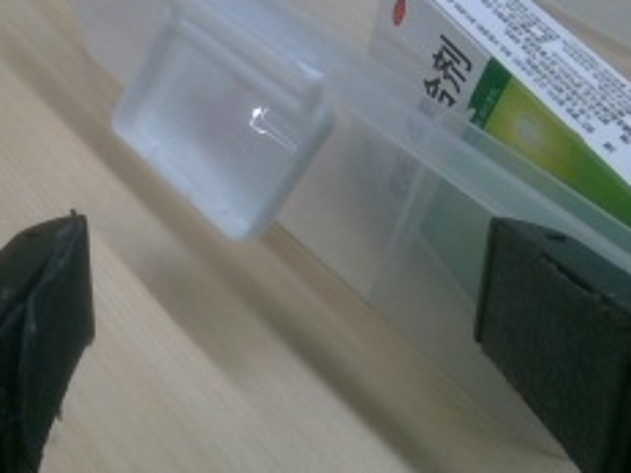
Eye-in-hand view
- the spot at (x=276, y=319) to the carton at (x=594, y=115) dist: 12.2 cm
- the spot at (x=237, y=436) depth (from camera): 19.8 cm
- 3D distance between the spot at (x=118, y=256) and the spot at (x=237, y=436): 8.4 cm
- camera-nearest of the carton at (x=594, y=115) and the spot at (x=504, y=392): the carton at (x=594, y=115)
- the spot at (x=553, y=387) distance from lens: 8.7 cm
- larger camera distance the spot at (x=118, y=256) or the spot at (x=66, y=411): the spot at (x=118, y=256)
- the spot at (x=314, y=85) camera distance: 15.5 cm
- the spot at (x=276, y=319) depth (from camera): 22.2 cm
